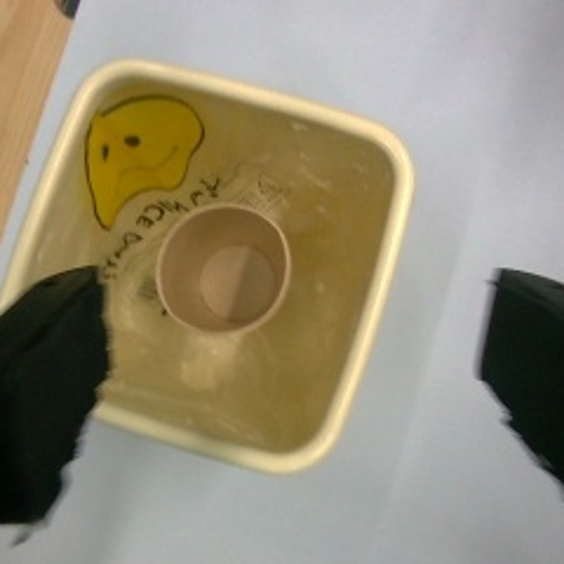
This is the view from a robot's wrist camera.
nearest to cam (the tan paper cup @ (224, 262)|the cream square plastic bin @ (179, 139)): cream square plastic bin
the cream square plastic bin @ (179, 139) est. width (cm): 15.9
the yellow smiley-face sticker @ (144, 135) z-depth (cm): 26.3
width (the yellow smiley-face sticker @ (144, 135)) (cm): 6.4
